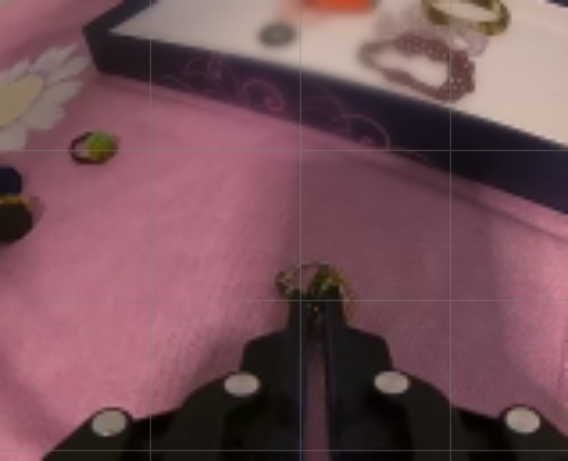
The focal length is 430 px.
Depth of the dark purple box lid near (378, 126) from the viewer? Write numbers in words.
Six inches
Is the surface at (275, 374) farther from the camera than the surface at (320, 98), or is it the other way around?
The surface at (320, 98)
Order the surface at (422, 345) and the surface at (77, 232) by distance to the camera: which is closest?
The surface at (422, 345)
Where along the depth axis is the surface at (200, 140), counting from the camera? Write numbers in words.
Seven inches
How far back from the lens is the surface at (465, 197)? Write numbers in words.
Six inches
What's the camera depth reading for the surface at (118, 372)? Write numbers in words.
Five inches
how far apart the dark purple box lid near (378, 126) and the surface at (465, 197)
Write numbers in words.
Two inches
